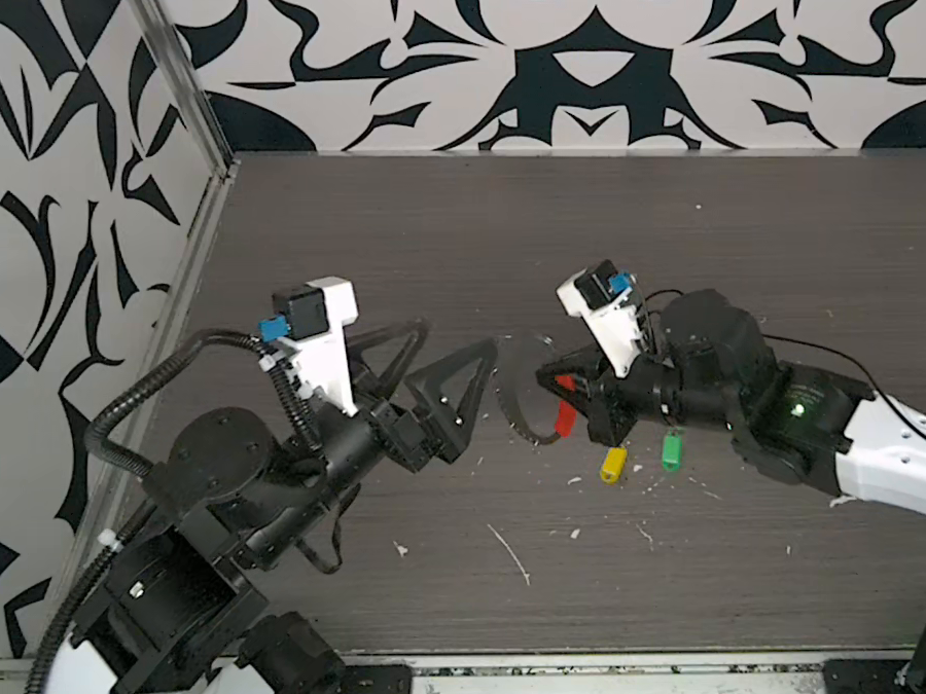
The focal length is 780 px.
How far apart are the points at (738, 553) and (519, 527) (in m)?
0.242
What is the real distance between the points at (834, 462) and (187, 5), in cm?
99.2
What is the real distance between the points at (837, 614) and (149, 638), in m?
0.656
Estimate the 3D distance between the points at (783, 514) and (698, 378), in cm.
38.5
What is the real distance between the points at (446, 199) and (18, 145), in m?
0.583
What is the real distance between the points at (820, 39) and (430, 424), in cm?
86.9
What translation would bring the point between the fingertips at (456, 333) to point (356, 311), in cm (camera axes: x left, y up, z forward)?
5.8, 2.5, -7.9
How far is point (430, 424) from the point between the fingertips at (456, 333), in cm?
10.5
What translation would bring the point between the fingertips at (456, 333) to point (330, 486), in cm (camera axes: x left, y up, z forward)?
7.3, -9.2, -8.8
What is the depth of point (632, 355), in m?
0.660
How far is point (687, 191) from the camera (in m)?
1.240
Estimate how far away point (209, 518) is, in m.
0.442
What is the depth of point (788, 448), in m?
0.556
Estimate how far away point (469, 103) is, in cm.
120.1
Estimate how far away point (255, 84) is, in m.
1.138
